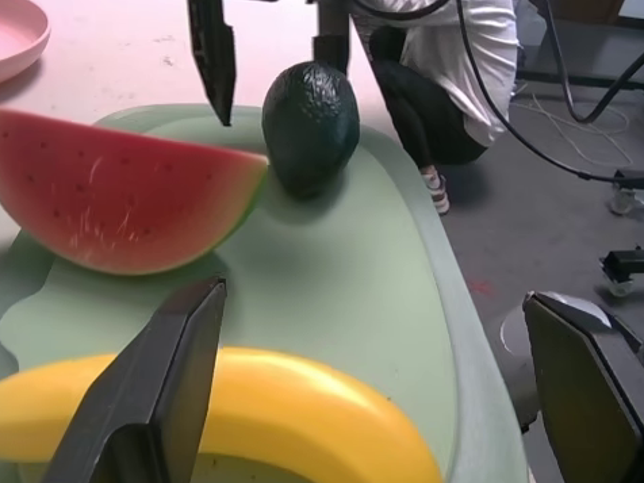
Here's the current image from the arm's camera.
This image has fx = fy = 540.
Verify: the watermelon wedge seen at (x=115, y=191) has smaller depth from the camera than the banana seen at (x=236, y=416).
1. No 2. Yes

1.

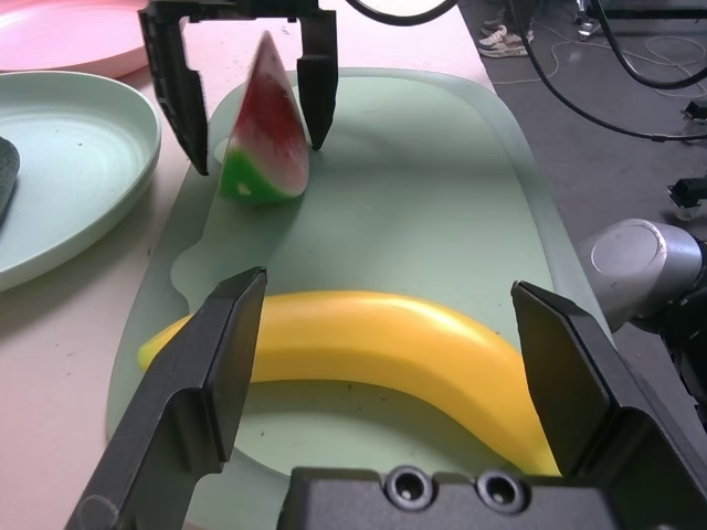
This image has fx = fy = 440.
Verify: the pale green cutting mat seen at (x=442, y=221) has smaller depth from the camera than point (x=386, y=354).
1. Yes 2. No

2.

